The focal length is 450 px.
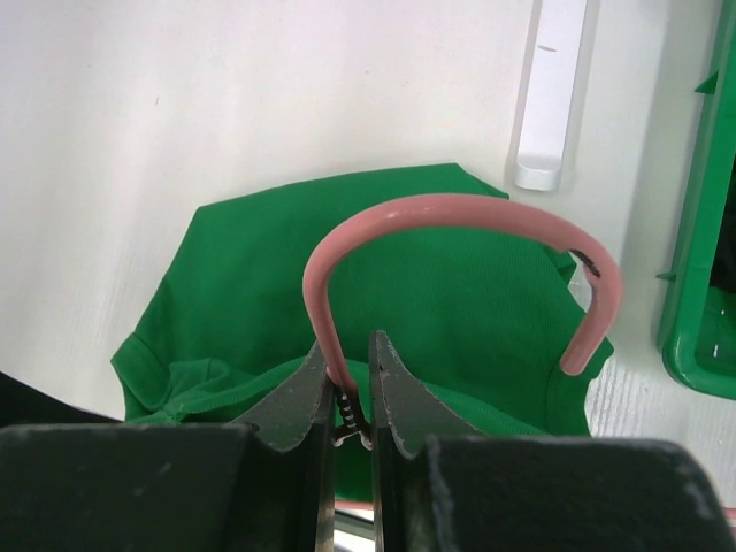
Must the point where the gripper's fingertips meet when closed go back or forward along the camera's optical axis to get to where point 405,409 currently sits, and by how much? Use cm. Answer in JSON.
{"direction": "back", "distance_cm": 6.4}

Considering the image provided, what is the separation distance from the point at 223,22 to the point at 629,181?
13.76 inches

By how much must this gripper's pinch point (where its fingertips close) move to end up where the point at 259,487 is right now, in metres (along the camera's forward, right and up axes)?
(-0.108, -0.006, 0.001)

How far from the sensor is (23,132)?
1.397 feet

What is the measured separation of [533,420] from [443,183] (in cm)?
16.1

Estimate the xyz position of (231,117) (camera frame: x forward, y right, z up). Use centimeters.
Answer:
(37.5, -11.4, 13.6)

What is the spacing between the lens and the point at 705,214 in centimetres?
23.5

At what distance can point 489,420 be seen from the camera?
0.241 m

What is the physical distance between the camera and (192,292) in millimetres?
333

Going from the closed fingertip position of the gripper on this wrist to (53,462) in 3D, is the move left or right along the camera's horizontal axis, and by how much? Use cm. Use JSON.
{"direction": "left", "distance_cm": 1.9}

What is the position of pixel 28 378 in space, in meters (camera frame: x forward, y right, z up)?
(0.399, -0.305, -0.089)

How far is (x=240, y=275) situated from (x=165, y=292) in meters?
0.068

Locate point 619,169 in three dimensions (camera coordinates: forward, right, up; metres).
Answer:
(0.304, 0.171, 0.075)

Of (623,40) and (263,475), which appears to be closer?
(263,475)

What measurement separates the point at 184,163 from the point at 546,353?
0.320 meters

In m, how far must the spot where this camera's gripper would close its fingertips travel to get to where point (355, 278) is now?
0.143

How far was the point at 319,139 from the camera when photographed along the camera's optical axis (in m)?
0.355

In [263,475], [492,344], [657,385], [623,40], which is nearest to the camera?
[263,475]

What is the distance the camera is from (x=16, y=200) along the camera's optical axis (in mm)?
420

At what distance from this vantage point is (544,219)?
7.7cm

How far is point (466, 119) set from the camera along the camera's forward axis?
0.330 meters

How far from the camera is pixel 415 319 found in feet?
0.908

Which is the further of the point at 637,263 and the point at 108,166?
the point at 108,166

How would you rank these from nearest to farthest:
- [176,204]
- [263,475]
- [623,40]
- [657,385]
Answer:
[263,475] < [657,385] < [623,40] < [176,204]

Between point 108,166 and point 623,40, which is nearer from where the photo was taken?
point 623,40

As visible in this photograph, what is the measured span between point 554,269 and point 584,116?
122 millimetres

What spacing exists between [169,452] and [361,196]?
28.5 cm
